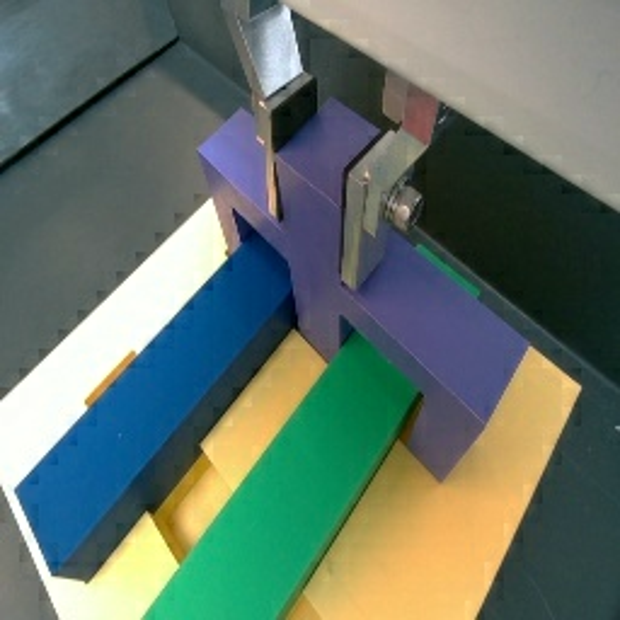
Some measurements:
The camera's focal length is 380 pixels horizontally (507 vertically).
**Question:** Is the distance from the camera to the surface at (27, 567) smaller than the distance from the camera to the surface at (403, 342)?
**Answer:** no

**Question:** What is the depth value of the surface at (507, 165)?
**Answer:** 9.4 in

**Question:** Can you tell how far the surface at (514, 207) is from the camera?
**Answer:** 9.7 in

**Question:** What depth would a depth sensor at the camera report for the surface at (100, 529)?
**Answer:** 6.2 in

